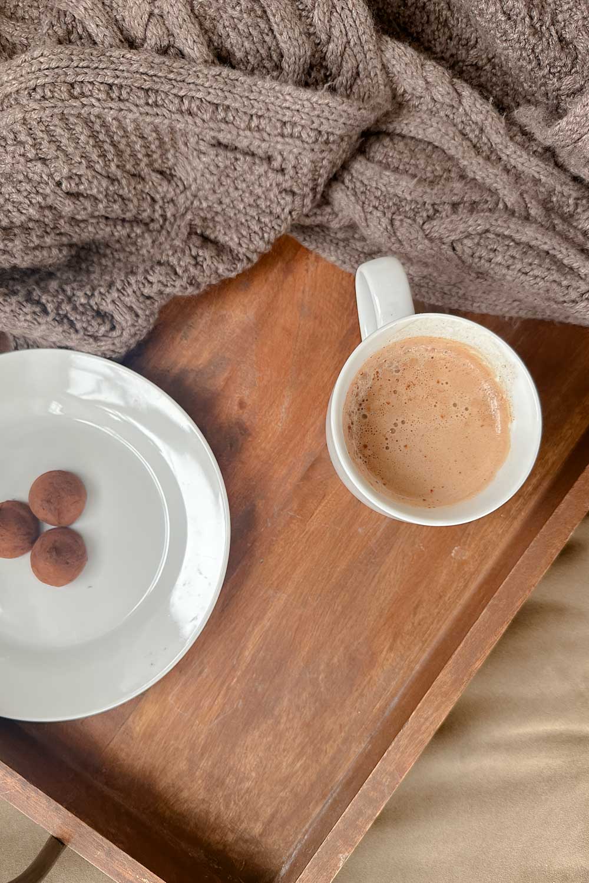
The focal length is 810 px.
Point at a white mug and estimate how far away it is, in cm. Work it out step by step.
Pixel: (405, 323)
Edge pixels: (368, 262), (490, 511)
Size in pixels = √((490 − 368)² + (511 − 262)²) = 277 px
Real size ≈ 11.6 cm
Distance = focal length × real size / size in pixels = 810 × 11.6 / 277 = 33.9 cm
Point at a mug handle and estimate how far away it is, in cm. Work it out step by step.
Pixel: (381, 294)
Edge pixels: (364, 339), (387, 257)
Size in pixels = √((387 − 364)² + (339 − 257)²) = 85 px
Real size ≈ 3.5 cm
Distance = focal length × real size / size in pixels = 810 × 3.5 / 85 = 33.4 cm
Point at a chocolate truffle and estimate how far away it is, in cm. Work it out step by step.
Pixel: (58, 498)
Edge pixels: (31, 487), (83, 510)
Size in pixels = √((83 − 31)² + (510 − 487)²) = 57 px
Real size ≈ 2.6 cm
Distance = focal length × real size / size in pixels = 810 × 2.6 / 57 = 36.9 cm
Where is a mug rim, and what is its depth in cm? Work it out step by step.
Pixel: (352, 466)
Edge pixels: (338, 459), (534, 385)
Size in pixels = √((534 − 338)² + (459 − 385)²) = 210 px
Real size ≈ 8.7 cm
Distance = focal length × real size / size in pixels = 810 × 8.7 / 210 = 33.6 cm
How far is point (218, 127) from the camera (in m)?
0.338
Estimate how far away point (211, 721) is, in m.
0.387
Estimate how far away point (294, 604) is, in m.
0.391
